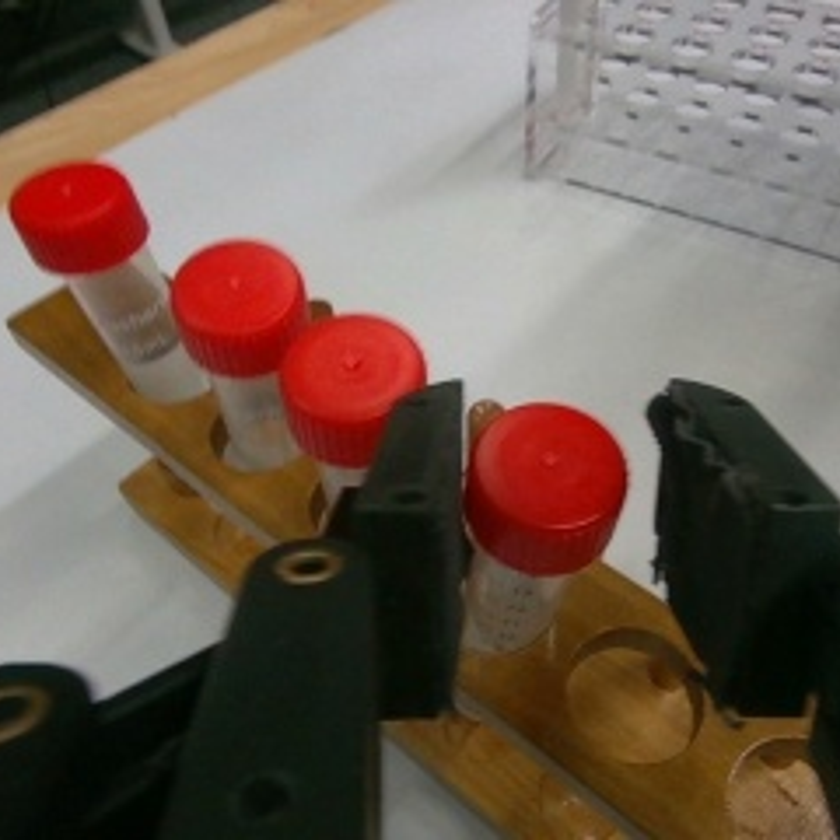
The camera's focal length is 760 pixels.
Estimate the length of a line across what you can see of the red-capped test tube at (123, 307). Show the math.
Actual span ≈ 5.0 cm
Edge pixels: (55, 169), (170, 401)
Span in pixels = √((170 − 55)² + (401 − 169)²) = 259 px
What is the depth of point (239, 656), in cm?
5.6
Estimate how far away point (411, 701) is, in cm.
7.7
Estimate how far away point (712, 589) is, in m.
0.078
